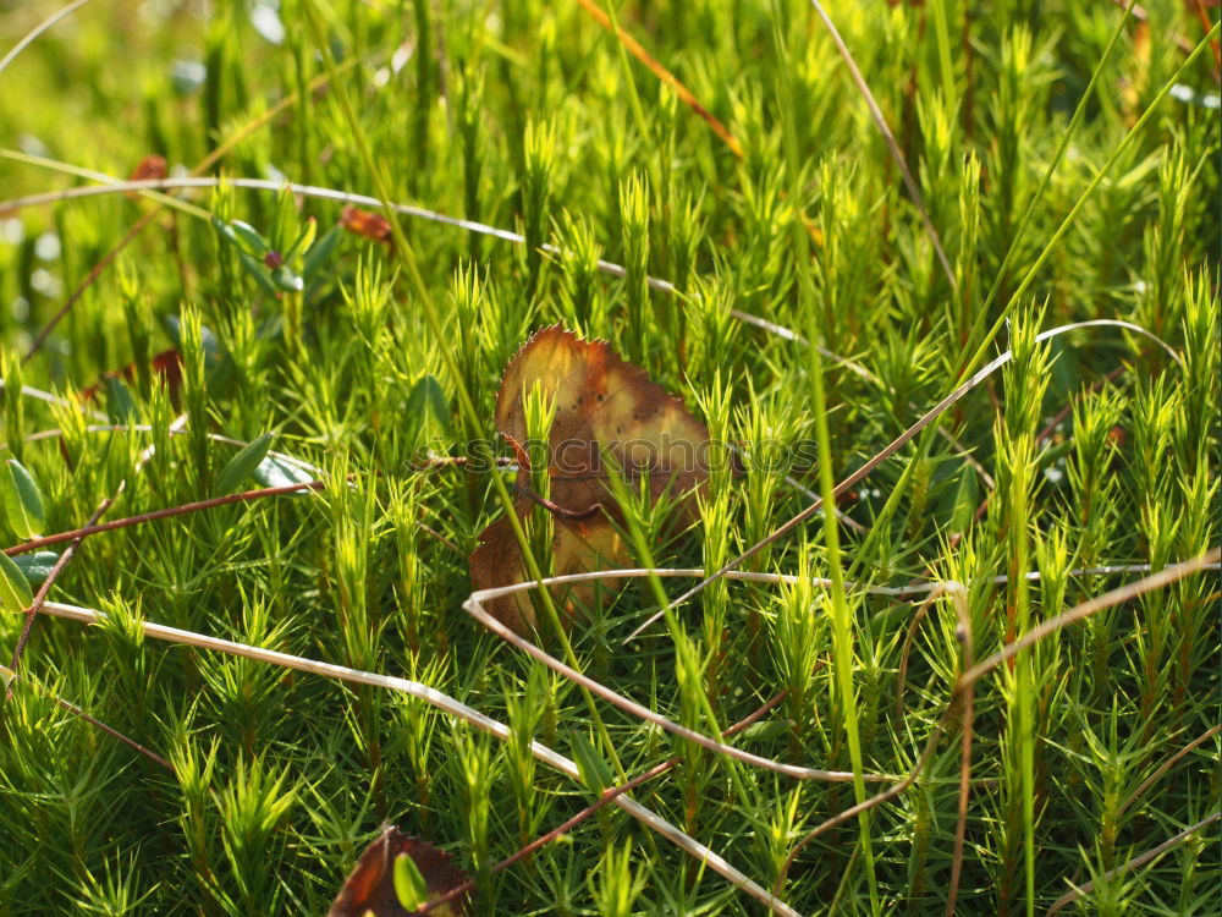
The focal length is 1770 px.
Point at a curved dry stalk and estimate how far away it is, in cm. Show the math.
Location: (893, 450)
Endpoints: (625, 641), (1108, 318)
Size in pixels = sqrt((1108 - 625)^2 + (641 - 318)^2) = 581 px
Actual size: about 7.1 cm
Depth = focal length * actual size / size in pixels = 1770 * 7.1 / 581 = 21.6 cm
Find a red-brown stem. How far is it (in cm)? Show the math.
Location: (47, 587)
Endpoints: (7, 695), (108, 497)
Size in pixels = sqrt((108 - 7)^2 + (695 - 497)^2) = 222 px
Actual size: about 2.8 cm
Depth = focal length * actual size / size in pixels = 1770 * 2.8 / 222 = 22.3 cm
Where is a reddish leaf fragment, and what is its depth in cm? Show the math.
Location: (585, 462)
Endpoints: (524, 631), (622, 360)
Size in pixels = sqrt((622 - 524)^2 + (631 - 360)^2) = 288 px
Actual size: about 3.7 cm
Depth = focal length * actual size / size in pixels = 1770 * 3.7 / 288 = 22.7 cm
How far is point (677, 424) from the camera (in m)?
0.229
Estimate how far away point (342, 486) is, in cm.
21.7
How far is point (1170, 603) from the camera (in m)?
0.214
